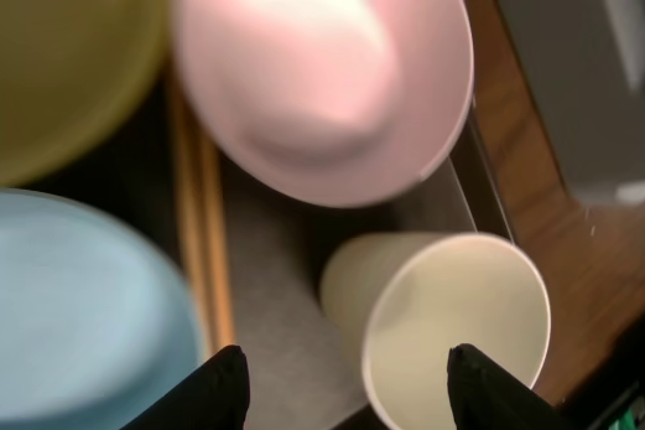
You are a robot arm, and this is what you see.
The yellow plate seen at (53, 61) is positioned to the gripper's left.
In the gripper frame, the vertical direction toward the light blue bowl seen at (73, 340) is down.
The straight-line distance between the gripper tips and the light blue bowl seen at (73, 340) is 5 inches.
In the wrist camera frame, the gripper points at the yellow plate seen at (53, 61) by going up.
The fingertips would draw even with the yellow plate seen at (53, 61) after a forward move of 4 inches.
